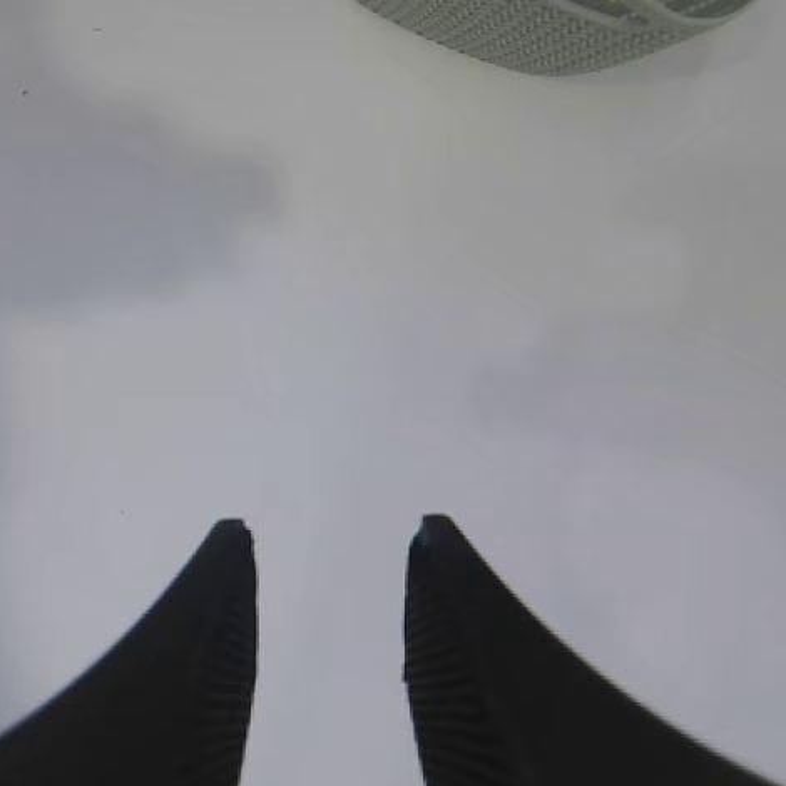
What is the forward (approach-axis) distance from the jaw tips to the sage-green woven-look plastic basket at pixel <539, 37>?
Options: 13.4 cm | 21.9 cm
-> 21.9 cm
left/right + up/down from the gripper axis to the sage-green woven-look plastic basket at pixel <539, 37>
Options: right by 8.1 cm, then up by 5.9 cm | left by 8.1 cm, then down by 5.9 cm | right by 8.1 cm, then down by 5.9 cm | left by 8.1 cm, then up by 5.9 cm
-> right by 8.1 cm, then up by 5.9 cm
